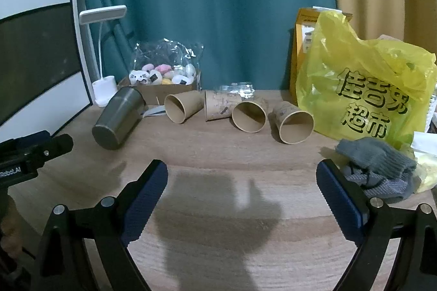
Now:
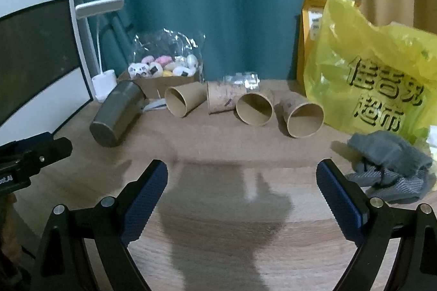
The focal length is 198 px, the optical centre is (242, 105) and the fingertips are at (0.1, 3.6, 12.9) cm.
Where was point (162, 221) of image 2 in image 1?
[160, 216]
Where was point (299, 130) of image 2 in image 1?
[290, 137]
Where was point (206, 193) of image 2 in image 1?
[202, 191]
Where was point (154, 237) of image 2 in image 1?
[153, 232]
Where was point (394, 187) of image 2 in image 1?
[379, 188]
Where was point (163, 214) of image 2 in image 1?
[161, 210]
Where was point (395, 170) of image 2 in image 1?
[379, 173]
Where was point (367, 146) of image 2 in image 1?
[353, 151]
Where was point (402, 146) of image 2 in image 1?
[386, 151]
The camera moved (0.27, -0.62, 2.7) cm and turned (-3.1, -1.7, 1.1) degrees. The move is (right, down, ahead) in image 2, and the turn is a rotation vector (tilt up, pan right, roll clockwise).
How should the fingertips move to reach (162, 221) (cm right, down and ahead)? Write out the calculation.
Match in image 1: (160, 216)
Lens distortion: noticeable, but triangulation still works here
With the camera's turn undone = (160, 216) rotated by (3.1, 1.7, -1.1) degrees = (171, 203)
Parallax in y = 203 - 221 = -18 px
Pixels from centre = 203 - 105 = 98 px
Depth = (focal length × move down - pixels from centre × move ahead) / parallax = (198 × (-0.62) - 98 × 2.7) / (-18) = (-122.76 - 264.6) / (-18) = -387.36 / (-18) = 21.5 cm
Right of the camera ≈ -10.7 cm
Down from the camera ≈ 15.4 cm
From the fingertips = (right, down, depth) - fingertips = (-10.7, 15.4, 21.5) - (0.1, 3.6, 12.9) = (-10.8, 11.8, 8.6) cm
Between the fingers? no
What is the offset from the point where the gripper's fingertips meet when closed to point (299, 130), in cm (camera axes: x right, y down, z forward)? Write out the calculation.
Match in image 1: (290, 137)
Lens distortion: small
With the camera's turn undone = (290, 137) rotated by (3.1, 1.7, -1.1) degrees = (296, 125)
Parallax in y = 125 - 130 = -5 px, too small to triangulate
Depth by eye ≈ 35.9 cm
Right of the camera ≈ 10.7 cm
Down from the camera ≈ 4.8 cm
From the fingertips = (right, down, depth) - fingertips = (10.7, 4.8, 35.9) - (0.1, 3.6, 12.9) = (10.6, 1.2, 23.0) cm
Between the fingers? no
